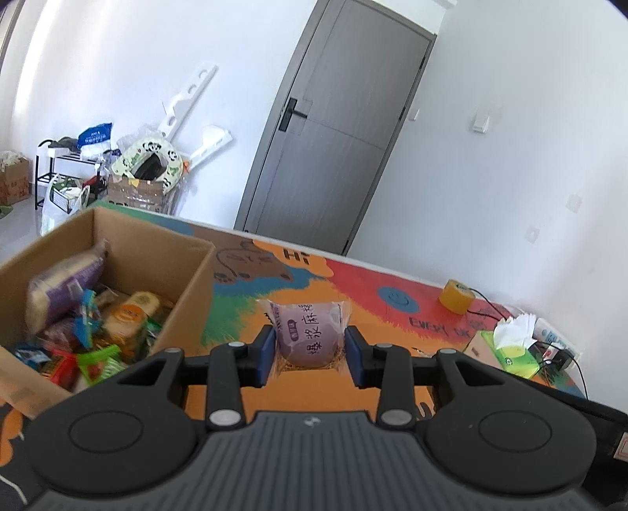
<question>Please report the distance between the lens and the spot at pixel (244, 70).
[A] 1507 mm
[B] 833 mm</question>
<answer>A</answer>
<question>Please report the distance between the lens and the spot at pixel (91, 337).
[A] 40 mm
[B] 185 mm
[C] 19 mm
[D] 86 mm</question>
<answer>B</answer>
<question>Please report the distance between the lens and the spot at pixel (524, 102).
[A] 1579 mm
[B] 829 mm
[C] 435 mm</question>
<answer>B</answer>
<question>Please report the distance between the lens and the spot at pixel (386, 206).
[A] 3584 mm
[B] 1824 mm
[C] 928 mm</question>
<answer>B</answer>
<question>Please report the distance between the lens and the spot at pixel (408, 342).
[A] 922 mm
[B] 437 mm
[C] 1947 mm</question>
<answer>B</answer>
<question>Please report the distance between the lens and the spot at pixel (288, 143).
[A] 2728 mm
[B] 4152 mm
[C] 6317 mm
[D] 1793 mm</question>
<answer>D</answer>
